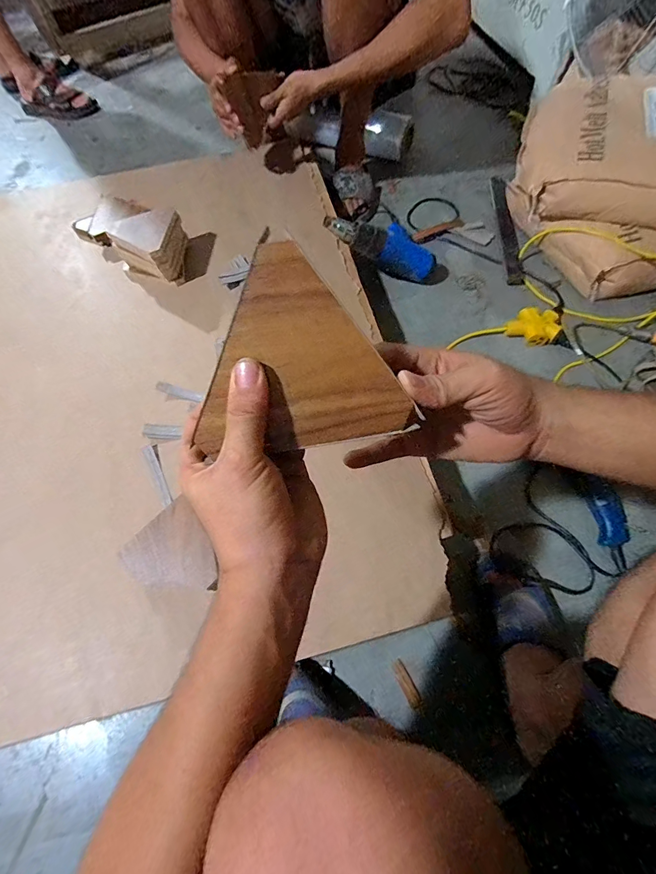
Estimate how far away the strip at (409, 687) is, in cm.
58.6
